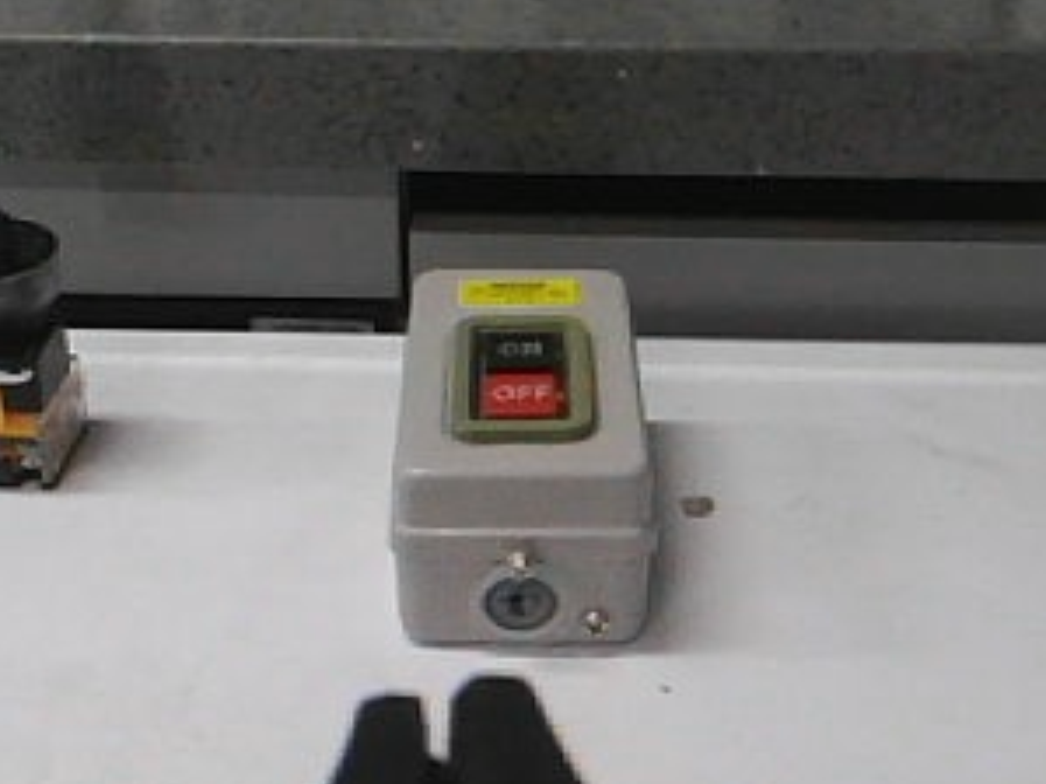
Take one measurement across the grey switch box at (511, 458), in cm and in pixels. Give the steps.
Real size ≈ 5.5 cm
Endpoints: (397, 458), (648, 458)
Size in the image = 648 − 397 = 251 px
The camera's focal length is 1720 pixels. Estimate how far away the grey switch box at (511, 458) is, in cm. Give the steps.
Distance from the camera = focal length × real size / size in the image = 1720 × 5.5 / 251 = 37.7 cm
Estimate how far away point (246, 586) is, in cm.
41.9
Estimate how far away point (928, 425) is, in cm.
48.0
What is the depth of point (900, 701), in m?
0.38
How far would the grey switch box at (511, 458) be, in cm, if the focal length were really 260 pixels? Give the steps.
Distance from the camera = focal length × real size / size in the image = 260 × 5.5 / 251 = 5.7 cm
